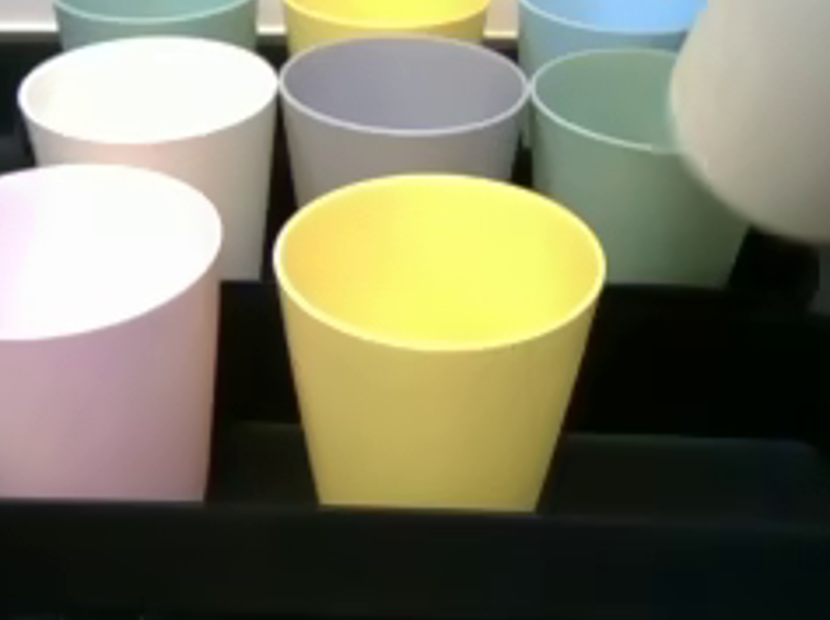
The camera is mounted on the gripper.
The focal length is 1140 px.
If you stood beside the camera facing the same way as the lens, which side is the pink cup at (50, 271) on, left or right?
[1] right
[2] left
2
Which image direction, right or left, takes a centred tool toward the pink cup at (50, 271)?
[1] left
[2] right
1
